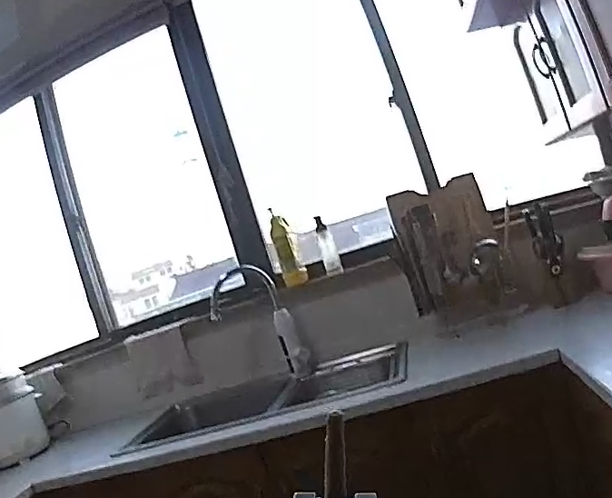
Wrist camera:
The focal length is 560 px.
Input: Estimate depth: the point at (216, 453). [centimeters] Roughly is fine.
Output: Around 125 centimeters.
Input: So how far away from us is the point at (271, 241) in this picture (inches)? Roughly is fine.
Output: About 70 inches from the camera.
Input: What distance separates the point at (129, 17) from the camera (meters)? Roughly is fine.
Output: Close to 2.02 meters.
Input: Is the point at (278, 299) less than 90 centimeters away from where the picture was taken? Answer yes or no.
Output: no
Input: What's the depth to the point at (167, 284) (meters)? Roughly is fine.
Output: Around 2.05 meters.
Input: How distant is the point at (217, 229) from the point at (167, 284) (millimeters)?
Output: ~283 millimeters
